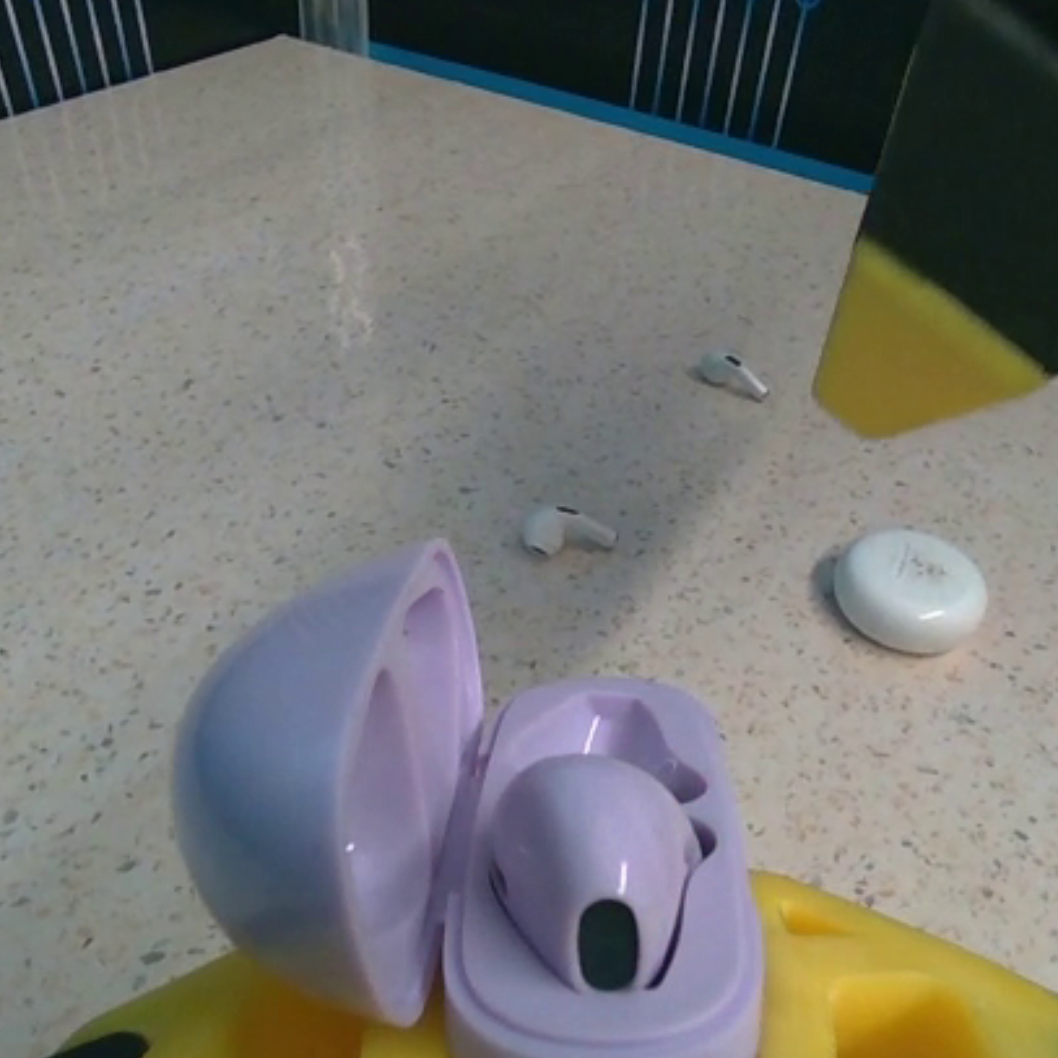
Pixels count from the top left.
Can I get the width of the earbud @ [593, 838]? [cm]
1.3 cm
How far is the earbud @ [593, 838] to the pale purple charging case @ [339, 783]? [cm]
1.6 cm
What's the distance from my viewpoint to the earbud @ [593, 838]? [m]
0.063 m
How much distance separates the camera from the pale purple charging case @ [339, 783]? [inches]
2.2 in
